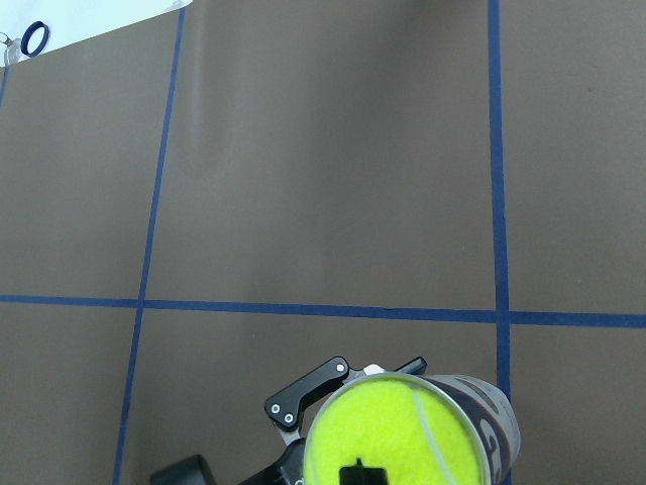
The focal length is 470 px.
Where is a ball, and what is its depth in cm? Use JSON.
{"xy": [387, 424], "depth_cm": 17.3}
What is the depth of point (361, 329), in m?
0.424
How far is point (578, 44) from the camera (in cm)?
39.2
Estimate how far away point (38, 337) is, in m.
0.619
